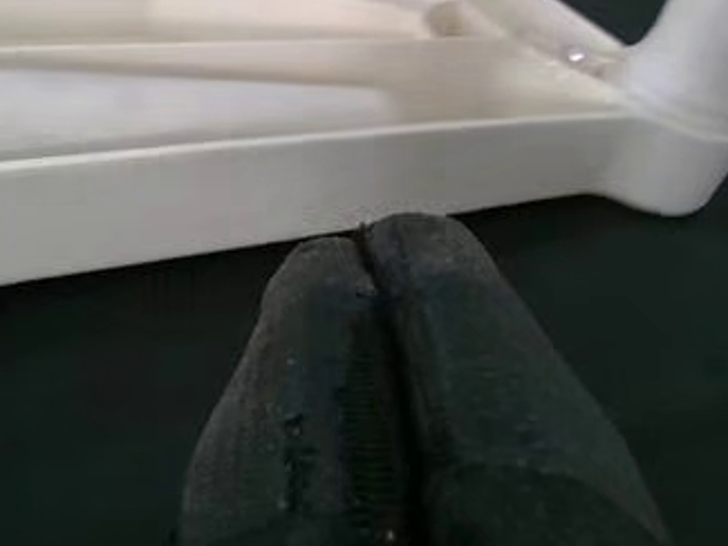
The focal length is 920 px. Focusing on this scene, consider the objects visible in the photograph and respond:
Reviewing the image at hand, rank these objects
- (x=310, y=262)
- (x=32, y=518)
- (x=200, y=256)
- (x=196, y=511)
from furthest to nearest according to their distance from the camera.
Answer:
(x=200, y=256)
(x=32, y=518)
(x=310, y=262)
(x=196, y=511)

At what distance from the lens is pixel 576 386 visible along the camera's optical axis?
70 millimetres

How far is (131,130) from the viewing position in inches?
8.22

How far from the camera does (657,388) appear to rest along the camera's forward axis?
0.885 feet

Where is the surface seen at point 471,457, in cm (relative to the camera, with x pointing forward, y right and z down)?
(6.4, 0.7, 1.2)

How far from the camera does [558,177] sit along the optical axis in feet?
1.01

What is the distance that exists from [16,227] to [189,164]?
42 mm

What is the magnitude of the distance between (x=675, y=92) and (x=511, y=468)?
27.6cm

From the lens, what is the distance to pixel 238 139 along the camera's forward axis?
0.730 ft

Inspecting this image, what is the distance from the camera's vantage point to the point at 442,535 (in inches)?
2.48

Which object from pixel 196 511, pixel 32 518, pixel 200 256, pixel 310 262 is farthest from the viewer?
pixel 200 256

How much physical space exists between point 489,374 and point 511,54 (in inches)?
10.16

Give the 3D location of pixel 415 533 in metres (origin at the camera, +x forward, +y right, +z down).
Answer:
(0.064, 0.003, 0.018)

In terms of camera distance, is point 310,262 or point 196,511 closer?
point 196,511

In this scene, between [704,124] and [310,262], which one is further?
[704,124]

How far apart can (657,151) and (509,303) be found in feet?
0.86

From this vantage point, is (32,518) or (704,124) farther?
(704,124)

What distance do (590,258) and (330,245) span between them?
0.753 ft

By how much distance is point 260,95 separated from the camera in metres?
0.24

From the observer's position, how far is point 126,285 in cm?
22.8

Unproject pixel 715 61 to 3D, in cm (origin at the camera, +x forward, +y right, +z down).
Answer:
(30.6, 11.7, -7.1)

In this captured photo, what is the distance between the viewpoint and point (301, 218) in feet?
0.80

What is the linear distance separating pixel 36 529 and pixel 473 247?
0.13 metres
